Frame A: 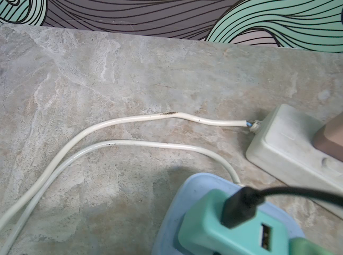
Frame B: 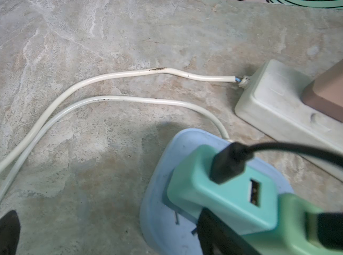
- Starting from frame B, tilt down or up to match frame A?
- Up.
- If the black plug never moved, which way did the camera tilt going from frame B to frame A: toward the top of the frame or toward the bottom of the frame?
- Toward the top of the frame.
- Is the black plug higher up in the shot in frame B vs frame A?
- Yes.
